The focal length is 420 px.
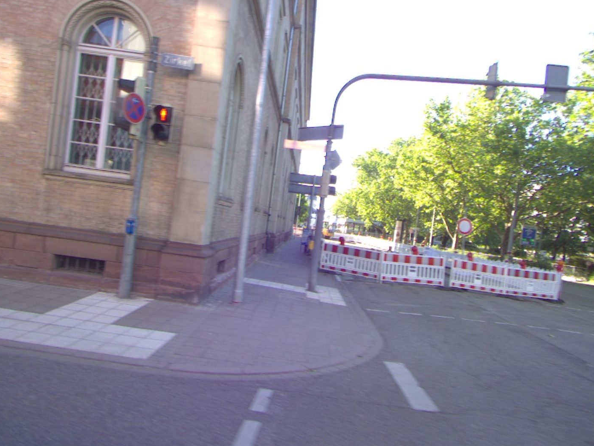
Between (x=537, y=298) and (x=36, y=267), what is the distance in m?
15.8

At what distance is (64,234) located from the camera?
269 inches

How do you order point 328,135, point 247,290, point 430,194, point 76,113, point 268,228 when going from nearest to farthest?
point 76,113, point 247,290, point 328,135, point 268,228, point 430,194

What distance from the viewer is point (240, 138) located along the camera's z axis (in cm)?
975

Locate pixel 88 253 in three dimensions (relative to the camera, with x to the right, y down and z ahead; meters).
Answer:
(-3.38, 0.48, 6.86)

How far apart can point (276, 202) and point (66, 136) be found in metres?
12.5

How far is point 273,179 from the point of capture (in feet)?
62.8

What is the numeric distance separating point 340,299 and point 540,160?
25203 millimetres

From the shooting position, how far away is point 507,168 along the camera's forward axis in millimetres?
28048

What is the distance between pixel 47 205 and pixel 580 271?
40027mm

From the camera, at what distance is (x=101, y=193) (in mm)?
6961

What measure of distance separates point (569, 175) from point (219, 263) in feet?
85.6

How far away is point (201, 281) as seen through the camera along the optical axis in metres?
6.75

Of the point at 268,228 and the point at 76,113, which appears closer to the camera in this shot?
the point at 76,113

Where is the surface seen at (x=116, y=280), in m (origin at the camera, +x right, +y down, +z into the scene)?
(-2.92, 0.89, 6.83)

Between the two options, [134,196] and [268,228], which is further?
[268,228]

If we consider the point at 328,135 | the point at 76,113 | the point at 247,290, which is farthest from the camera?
the point at 328,135

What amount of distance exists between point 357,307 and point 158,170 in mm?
5012

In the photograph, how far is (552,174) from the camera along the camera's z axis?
88.2 ft

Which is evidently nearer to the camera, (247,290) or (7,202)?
(7,202)

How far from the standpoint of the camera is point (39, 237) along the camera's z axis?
6858 mm

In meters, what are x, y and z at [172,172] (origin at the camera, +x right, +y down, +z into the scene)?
(-2.03, -0.79, 6.94)

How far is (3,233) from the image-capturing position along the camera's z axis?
688 cm
